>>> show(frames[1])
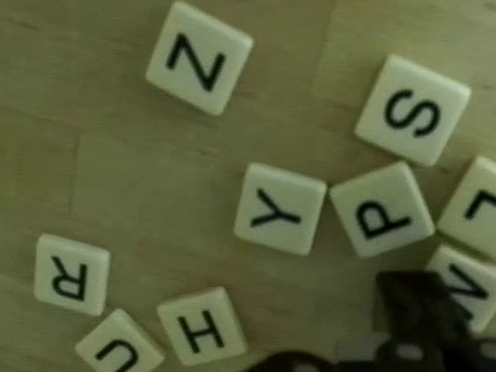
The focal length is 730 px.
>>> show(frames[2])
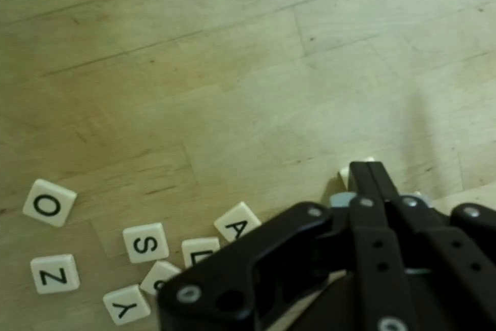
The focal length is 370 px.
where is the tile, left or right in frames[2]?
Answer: left
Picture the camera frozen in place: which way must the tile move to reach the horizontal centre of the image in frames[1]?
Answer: left
